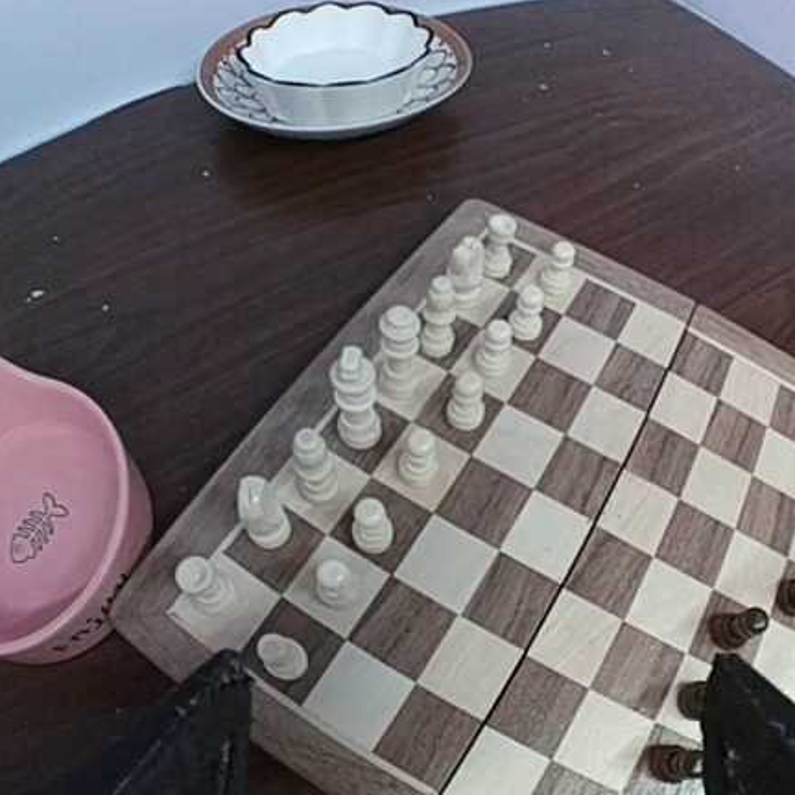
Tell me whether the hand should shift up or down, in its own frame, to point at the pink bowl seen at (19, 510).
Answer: down
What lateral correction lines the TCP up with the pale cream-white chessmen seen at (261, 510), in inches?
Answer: 2.9 inches left
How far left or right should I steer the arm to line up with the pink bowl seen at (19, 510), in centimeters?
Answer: 21.2 centimeters left
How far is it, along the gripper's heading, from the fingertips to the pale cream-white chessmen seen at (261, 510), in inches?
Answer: 3.9 inches
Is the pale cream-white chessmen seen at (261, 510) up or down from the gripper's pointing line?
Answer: down
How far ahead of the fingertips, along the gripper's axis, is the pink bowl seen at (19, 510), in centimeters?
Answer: 11.8 centimeters
